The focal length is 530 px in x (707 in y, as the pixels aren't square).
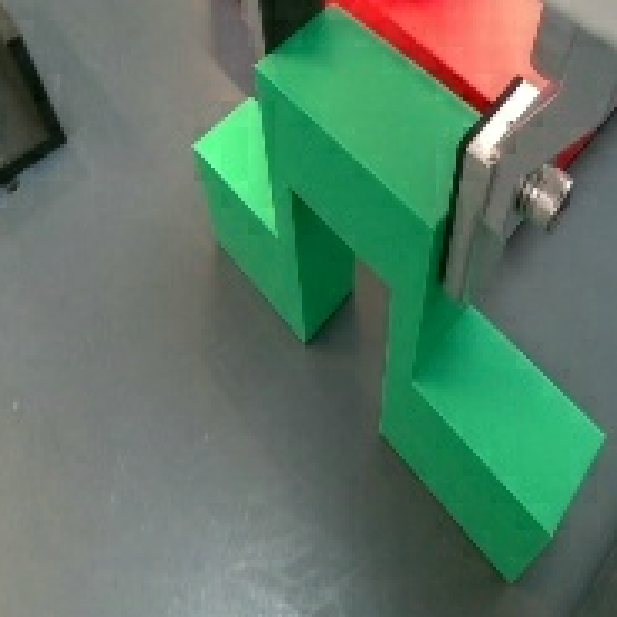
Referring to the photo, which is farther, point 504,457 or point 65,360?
point 65,360

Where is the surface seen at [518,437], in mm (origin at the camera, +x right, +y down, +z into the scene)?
(63, 29, 155)

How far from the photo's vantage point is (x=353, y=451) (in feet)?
0.654

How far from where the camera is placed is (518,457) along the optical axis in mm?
152

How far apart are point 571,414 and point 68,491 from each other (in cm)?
17.7

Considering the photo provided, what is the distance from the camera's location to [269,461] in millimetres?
200

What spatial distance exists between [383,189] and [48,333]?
0.168 m

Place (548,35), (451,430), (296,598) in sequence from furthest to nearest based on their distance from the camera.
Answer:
1. (296,598)
2. (451,430)
3. (548,35)

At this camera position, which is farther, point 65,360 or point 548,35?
point 65,360

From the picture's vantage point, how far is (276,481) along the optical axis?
0.644 feet

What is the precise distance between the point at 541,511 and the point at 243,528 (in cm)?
10.1

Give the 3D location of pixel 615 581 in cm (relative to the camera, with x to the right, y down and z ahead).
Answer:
(9.7, 6.5, 16.0)

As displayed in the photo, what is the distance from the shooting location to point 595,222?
0.236 metres

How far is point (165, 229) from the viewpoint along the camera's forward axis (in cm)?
24.8

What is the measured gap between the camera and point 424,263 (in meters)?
0.127

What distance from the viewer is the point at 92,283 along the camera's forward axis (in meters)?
0.239

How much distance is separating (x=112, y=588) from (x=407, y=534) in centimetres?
10.3

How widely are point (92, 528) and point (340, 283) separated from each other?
115 millimetres

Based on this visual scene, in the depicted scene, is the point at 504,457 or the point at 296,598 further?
the point at 296,598

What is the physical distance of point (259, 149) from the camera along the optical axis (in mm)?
211

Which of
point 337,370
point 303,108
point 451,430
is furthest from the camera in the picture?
point 337,370

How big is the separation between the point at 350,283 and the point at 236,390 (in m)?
0.057

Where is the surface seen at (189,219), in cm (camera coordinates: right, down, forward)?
(-5.6, -3.2, 25.0)
